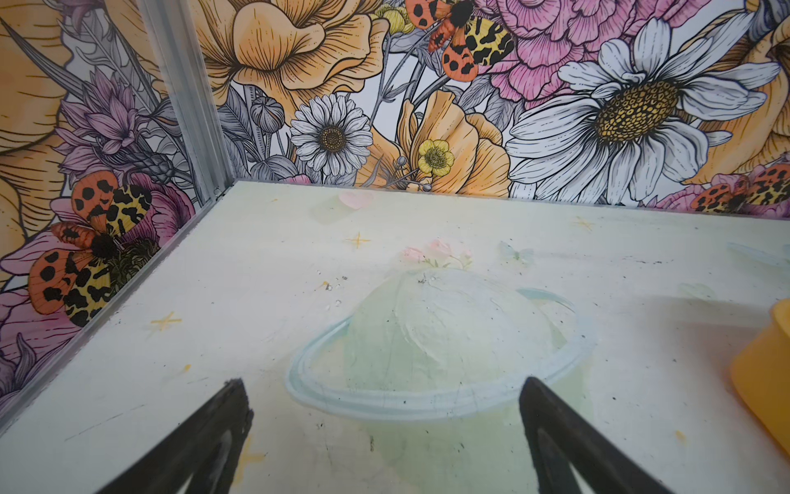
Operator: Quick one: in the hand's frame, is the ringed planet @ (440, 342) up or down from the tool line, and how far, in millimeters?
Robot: The gripper should go 93 mm down.
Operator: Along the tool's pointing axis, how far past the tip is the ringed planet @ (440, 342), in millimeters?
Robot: About 114 mm along the axis.
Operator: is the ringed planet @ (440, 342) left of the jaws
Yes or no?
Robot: No
